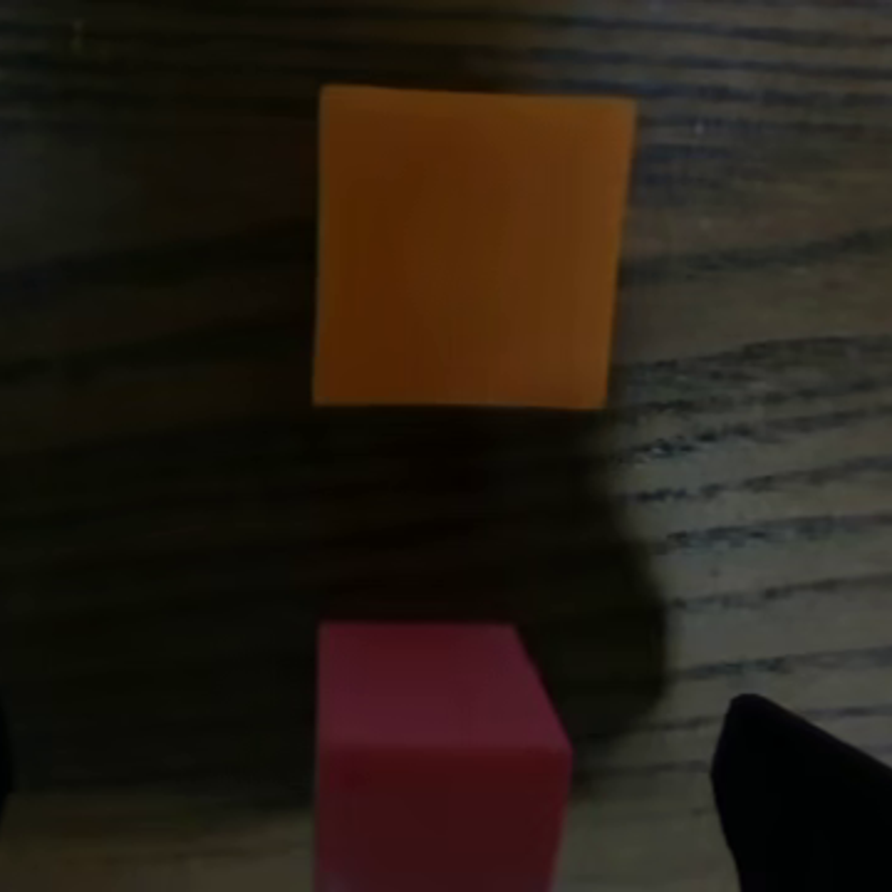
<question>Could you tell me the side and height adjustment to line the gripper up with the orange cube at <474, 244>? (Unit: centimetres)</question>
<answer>Right 1.0 cm, up 6.1 cm.</answer>
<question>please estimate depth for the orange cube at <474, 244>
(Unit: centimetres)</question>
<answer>6.6 cm.</answer>
